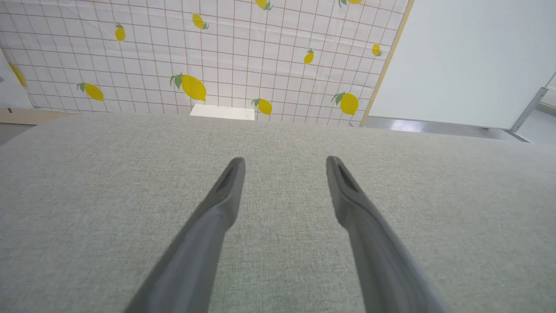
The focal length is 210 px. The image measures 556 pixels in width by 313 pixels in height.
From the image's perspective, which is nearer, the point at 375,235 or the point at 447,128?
the point at 375,235

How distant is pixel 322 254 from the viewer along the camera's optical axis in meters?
0.149

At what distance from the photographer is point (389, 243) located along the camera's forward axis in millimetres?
79

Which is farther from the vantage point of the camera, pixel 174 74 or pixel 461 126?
pixel 461 126

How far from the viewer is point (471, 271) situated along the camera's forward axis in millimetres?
152

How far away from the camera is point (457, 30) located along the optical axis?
0.921 meters

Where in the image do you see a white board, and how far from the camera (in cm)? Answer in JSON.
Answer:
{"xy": [469, 61], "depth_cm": 101.7}

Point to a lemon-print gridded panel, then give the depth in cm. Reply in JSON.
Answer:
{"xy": [217, 57], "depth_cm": 70.7}

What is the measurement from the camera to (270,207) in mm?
180

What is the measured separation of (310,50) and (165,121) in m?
0.591

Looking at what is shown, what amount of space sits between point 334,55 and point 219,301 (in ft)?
2.571

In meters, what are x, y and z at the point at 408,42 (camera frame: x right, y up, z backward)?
(0.587, 0.470, -0.930)

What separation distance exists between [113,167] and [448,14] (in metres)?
1.268

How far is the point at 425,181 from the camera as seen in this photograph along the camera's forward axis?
0.775ft

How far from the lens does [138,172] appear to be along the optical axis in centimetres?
19.9

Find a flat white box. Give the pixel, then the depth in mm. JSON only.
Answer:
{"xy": [222, 111], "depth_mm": 780}

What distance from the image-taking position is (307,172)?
22.5 centimetres

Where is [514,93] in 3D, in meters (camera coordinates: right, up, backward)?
(1.382, 0.318, -1.160)

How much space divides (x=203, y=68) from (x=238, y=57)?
0.126 metres

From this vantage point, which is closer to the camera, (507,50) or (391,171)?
(391,171)
